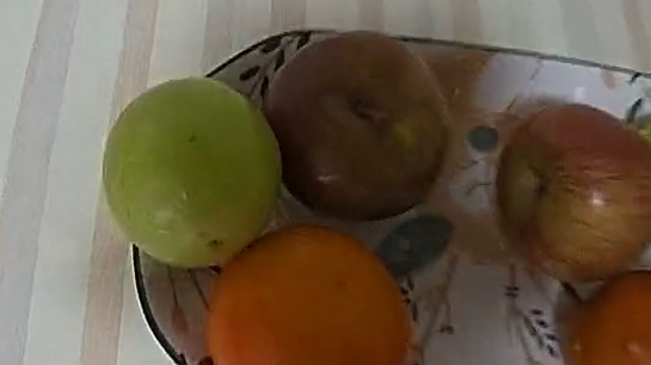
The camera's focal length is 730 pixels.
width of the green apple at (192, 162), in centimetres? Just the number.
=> 5.3
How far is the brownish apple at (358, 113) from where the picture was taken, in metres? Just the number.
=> 0.227
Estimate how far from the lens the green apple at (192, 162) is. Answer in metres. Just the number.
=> 0.207
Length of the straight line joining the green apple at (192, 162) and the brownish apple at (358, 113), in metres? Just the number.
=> 0.057
